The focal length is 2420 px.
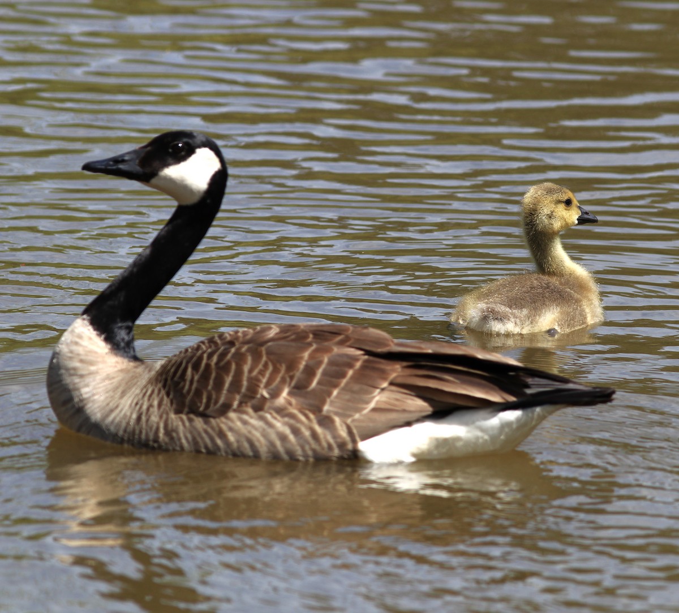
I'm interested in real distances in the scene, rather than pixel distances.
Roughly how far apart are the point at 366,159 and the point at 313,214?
134 inches

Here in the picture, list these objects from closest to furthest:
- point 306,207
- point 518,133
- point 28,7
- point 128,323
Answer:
point 128,323, point 306,207, point 518,133, point 28,7

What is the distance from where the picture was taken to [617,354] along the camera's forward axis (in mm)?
17766

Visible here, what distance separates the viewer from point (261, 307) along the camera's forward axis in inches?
766

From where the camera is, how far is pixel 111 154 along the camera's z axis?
26.9 meters

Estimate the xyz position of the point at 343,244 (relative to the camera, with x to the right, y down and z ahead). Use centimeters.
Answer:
(4, -58, 2281)

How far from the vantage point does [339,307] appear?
19609 mm

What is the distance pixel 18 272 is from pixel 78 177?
18.1 feet

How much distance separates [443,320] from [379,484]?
644 centimetres

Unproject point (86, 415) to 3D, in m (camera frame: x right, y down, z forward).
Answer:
(-1.49, 0.64, 14.29)

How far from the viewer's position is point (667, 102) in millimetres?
31984

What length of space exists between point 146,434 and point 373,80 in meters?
19.7

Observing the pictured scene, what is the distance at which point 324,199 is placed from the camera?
25203mm

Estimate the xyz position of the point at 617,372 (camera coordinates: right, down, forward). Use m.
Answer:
(1.92, 0.46, 16.77)

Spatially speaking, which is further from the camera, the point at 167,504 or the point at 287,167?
the point at 287,167

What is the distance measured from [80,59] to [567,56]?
723cm

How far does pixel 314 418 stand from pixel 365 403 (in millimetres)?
315

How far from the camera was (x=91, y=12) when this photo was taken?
124ft

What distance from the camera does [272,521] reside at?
473 inches

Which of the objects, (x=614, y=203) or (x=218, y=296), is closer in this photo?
(x=218, y=296)

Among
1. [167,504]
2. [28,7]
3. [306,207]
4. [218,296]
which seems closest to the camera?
[167,504]

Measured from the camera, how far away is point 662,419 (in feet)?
48.5
